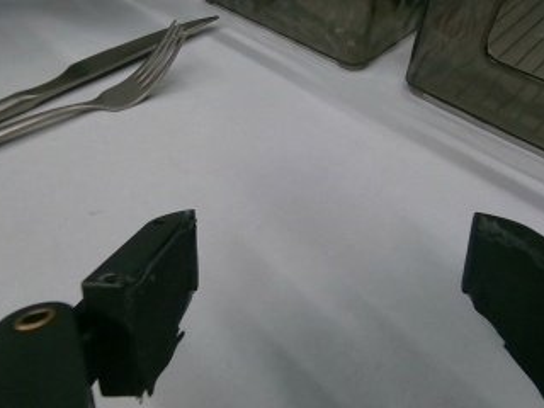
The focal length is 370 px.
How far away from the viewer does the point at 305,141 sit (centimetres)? Approximately 17.7 cm.
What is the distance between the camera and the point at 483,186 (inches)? Somewhere near 6.0 in.
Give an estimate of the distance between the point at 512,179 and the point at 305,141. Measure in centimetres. Somewhere around 9.4 cm.
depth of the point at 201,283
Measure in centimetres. Close to 13.6 cm.
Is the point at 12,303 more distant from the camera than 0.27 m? No.
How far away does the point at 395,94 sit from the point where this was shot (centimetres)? I'd estimate 19.5 cm.
